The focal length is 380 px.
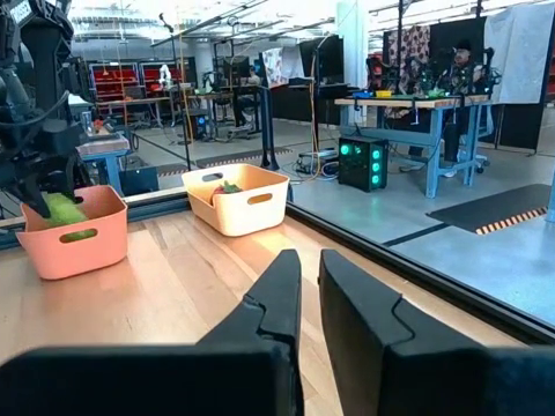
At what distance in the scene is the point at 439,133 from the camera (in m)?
3.37

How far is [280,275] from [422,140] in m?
3.71

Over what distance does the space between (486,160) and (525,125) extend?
764 mm

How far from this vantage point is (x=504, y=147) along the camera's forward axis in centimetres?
507.1

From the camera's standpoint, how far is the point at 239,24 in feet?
15.32

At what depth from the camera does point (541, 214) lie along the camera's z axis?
311.5 centimetres

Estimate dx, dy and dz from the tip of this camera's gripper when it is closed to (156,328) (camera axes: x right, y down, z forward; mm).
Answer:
(-133, 107, 275)

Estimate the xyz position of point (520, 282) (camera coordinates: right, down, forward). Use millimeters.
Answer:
(1385, 425, 2160)

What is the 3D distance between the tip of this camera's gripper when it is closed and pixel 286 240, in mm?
475

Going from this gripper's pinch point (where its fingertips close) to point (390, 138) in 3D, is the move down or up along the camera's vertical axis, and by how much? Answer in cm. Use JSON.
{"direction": "up", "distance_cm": 71.0}

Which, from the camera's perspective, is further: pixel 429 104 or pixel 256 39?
pixel 256 39

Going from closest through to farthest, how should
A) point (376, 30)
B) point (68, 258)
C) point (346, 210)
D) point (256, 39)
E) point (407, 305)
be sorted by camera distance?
point (407, 305) → point (68, 258) → point (346, 210) → point (376, 30) → point (256, 39)

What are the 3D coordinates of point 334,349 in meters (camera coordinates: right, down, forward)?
(0.014, 0.034, 0.089)

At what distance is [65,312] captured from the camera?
0.42 metres

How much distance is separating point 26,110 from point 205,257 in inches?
11.77

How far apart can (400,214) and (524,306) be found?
56.15 inches

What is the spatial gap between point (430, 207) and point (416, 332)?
11.764 ft

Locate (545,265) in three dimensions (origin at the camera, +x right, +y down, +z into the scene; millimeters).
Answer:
(1648, 353, 2339)

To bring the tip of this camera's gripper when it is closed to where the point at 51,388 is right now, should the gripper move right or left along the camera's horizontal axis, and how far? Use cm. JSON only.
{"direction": "left", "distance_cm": 2.9}

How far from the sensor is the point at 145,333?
37.9 cm

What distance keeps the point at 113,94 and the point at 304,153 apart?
2.51 m

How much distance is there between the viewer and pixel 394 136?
3699 millimetres

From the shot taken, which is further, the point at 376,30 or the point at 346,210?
the point at 376,30

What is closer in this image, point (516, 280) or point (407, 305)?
point (407, 305)

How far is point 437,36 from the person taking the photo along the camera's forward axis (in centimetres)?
349.7

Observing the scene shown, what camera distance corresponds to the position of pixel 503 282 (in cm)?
216.6

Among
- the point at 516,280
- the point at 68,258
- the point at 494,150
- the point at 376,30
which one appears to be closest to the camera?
the point at 68,258
